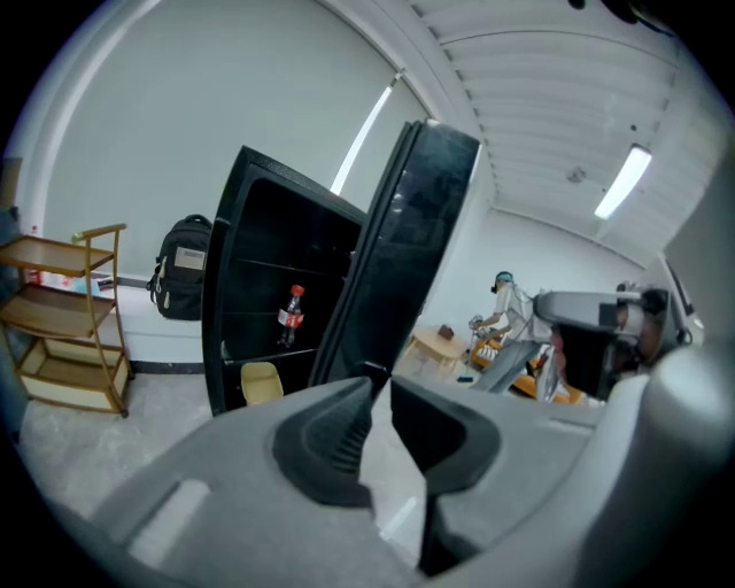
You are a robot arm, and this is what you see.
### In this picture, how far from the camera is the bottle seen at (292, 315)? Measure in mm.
Around 399 millimetres.

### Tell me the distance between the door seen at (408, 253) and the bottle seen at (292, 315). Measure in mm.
Around 377 millimetres.

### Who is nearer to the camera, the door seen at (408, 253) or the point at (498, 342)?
The door seen at (408, 253).

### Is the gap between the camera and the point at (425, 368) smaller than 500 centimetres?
Yep.

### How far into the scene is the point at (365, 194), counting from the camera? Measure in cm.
Around 129 centimetres.

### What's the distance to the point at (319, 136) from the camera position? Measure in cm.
Around 86 centimetres.

